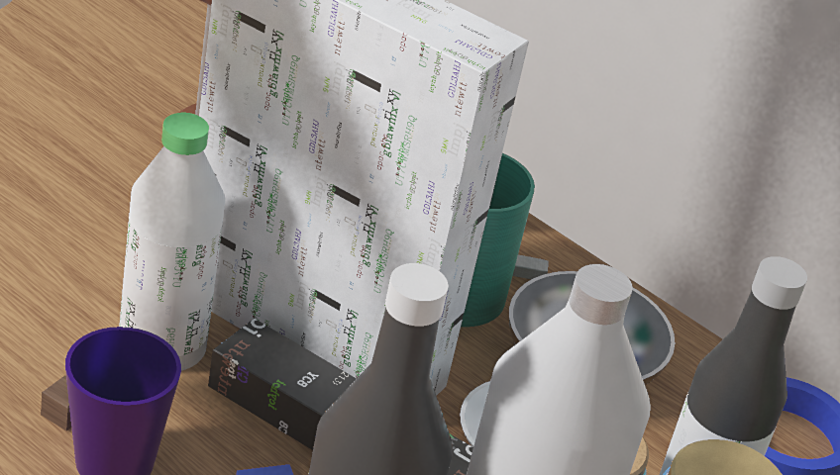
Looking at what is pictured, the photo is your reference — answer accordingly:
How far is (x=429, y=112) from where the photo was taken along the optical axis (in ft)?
3.75

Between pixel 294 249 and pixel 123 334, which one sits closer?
pixel 123 334

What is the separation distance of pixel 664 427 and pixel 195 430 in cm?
34.2

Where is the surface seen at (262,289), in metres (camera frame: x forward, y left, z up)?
(1.306, 0.112, -0.037)

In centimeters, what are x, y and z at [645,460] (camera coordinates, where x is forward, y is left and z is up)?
(115.8, -14.3, -14.2)

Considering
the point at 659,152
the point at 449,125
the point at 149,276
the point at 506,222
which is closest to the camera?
the point at 449,125

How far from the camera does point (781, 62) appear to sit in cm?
172.5

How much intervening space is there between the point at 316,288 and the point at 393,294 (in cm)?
34.8

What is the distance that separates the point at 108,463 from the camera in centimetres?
117.5

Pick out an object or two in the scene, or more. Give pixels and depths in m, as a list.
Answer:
- cup (120, 378): 1.206 m

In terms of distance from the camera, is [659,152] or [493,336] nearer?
[493,336]

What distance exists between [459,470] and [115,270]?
0.33 metres

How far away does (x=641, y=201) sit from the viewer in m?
1.91

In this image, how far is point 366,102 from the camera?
46.07 inches

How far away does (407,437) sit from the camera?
971 millimetres

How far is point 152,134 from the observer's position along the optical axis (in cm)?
151.1

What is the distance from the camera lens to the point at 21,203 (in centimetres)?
141.1

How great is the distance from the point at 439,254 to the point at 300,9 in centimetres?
18.3
